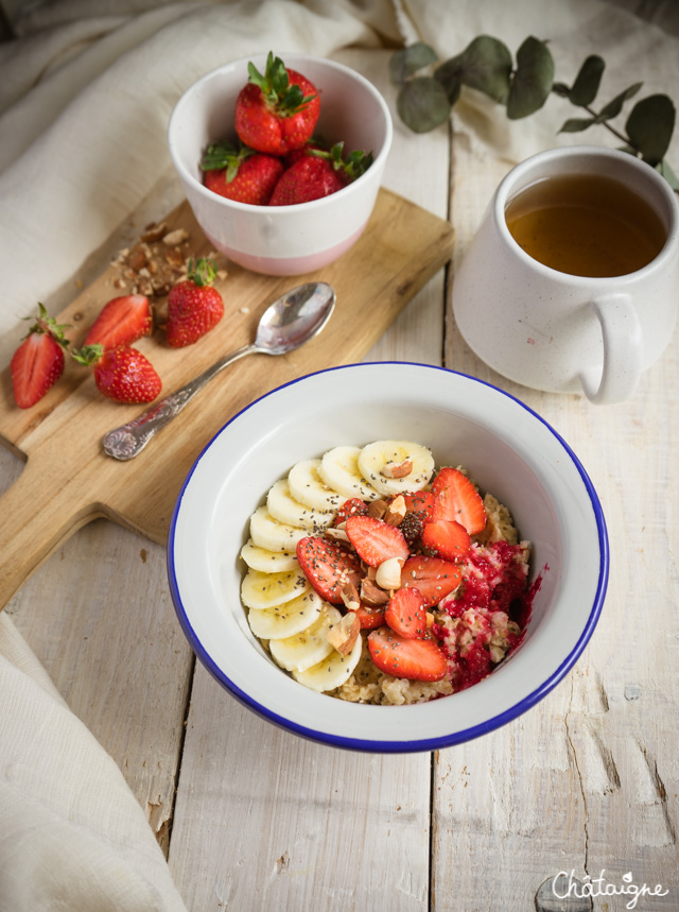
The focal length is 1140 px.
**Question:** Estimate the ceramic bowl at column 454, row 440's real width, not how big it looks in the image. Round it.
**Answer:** Looks like 16 cm.

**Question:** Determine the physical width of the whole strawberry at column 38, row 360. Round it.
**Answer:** I'd say 2 cm.

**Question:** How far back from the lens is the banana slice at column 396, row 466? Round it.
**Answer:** It's roughly 45 cm from the lens.

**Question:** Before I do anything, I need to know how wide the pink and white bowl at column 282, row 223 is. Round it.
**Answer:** 10 cm

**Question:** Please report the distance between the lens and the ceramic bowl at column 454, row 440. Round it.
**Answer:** It's 45 cm away.

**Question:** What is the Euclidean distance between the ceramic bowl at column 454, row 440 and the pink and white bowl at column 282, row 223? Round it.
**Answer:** Estimated: 12 cm.

